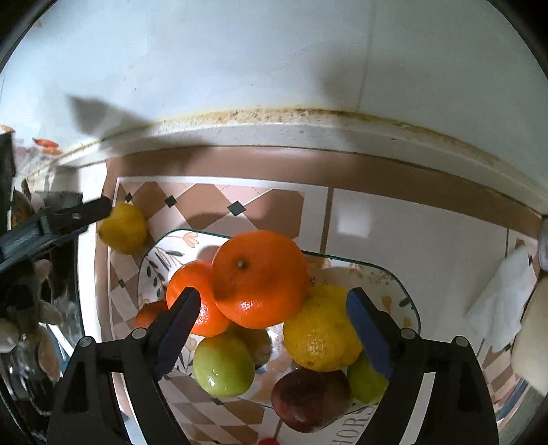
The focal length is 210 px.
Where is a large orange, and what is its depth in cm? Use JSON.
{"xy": [259, 268], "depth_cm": 11.3}
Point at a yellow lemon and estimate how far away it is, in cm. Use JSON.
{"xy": [320, 337], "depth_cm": 11.3}
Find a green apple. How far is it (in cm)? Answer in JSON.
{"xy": [223, 364], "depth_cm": 14.1}
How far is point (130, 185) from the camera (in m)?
0.239
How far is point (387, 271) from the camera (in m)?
0.139
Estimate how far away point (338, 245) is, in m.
0.177
